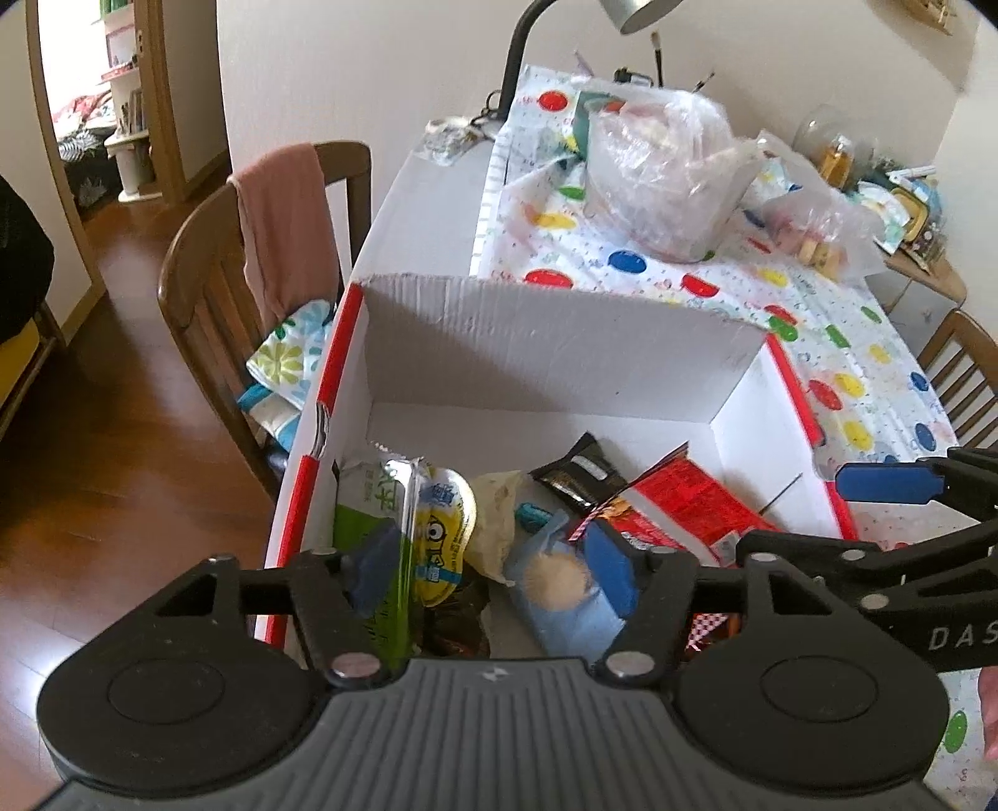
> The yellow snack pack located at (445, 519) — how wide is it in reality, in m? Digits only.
0.025
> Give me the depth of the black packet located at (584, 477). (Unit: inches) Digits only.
11.5
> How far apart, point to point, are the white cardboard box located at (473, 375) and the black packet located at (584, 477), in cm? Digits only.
10.2
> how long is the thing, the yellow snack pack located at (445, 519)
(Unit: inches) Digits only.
2.7
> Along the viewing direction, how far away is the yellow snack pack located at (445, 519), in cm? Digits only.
22.6
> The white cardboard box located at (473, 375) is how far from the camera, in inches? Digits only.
12.6
